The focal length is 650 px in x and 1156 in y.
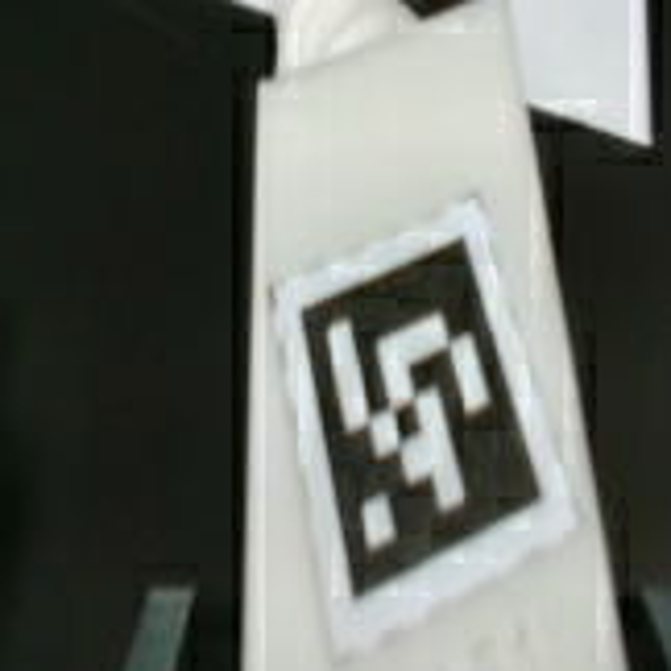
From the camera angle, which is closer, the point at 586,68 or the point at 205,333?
the point at 205,333

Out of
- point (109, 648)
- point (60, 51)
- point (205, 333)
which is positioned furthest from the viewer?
point (60, 51)

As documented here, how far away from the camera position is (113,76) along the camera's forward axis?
0.650ft

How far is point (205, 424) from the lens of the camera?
0.557 feet

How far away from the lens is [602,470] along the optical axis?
173 mm

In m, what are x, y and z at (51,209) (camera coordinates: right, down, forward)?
(-0.078, -0.020, 0.184)

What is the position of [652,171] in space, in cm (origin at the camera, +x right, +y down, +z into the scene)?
(10.0, -2.9, 20.2)

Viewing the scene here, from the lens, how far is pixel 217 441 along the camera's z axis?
6.65 inches

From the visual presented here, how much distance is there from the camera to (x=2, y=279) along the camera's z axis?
17.7cm

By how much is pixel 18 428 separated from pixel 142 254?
0.128 feet

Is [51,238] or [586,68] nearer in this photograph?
[51,238]

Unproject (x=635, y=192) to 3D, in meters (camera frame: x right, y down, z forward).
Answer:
(0.094, -0.025, 0.199)

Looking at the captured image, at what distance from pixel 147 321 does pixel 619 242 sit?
5.41 inches

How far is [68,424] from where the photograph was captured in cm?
16.8

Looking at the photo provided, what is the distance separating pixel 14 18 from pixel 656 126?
20.2 centimetres

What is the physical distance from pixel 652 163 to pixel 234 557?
14.5 centimetres

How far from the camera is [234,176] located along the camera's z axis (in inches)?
7.54

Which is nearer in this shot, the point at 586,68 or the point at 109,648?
the point at 109,648

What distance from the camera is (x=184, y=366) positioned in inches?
6.85

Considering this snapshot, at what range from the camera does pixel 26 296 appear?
17.6 centimetres

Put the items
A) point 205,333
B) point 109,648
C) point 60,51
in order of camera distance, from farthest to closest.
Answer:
point 60,51 → point 205,333 → point 109,648

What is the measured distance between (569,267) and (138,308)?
0.401ft
